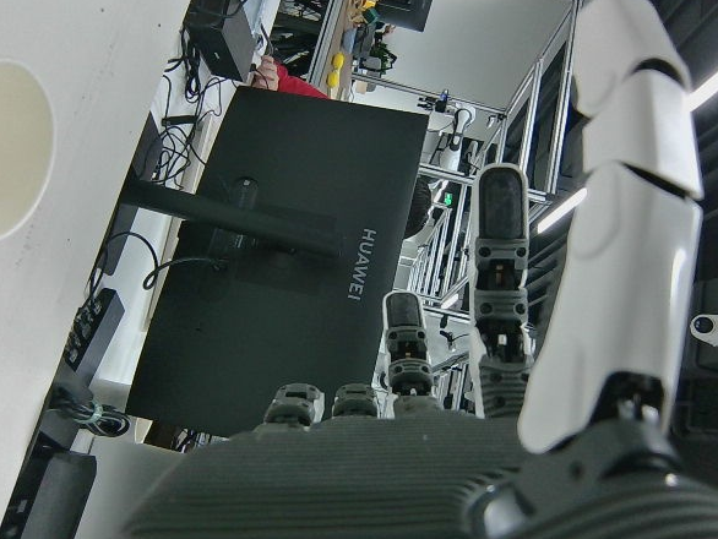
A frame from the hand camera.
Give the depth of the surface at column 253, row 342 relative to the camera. Around 77.6 centimetres.
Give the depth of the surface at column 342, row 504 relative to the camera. Around 9.1 centimetres.
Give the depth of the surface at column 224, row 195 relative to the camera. Around 84.7 centimetres.
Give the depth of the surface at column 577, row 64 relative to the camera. Around 12.0 centimetres.
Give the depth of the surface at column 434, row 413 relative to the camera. Around 12.5 centimetres.
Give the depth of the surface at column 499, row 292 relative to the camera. Around 20.5 centimetres.
